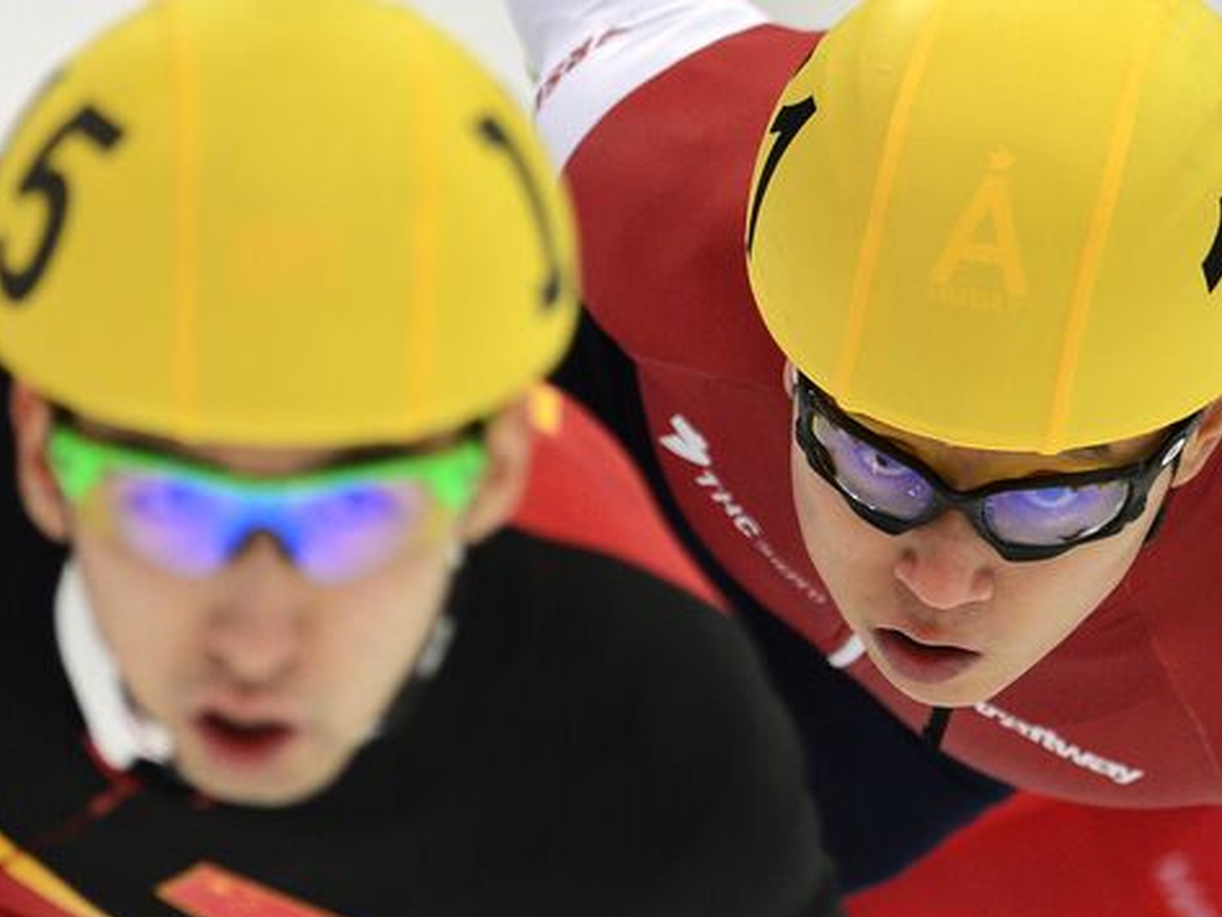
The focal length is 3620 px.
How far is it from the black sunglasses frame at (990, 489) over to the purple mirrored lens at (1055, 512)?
0.1 feet.
